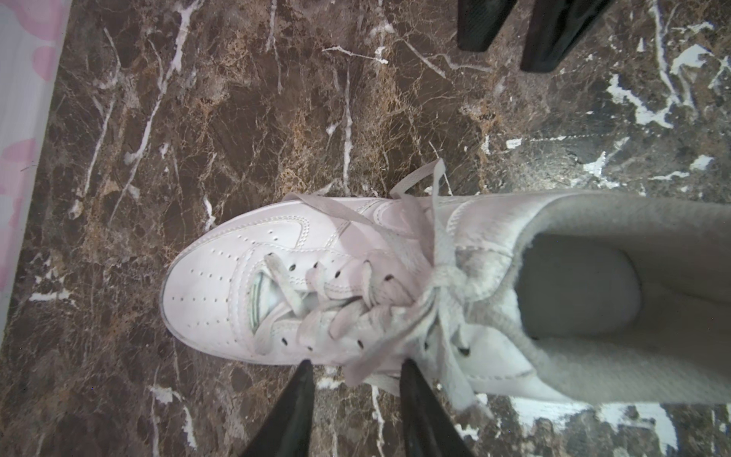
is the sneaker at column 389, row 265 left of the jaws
No.

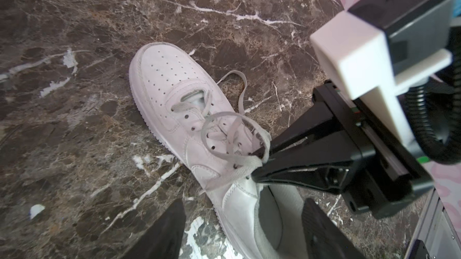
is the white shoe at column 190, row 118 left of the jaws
Yes.

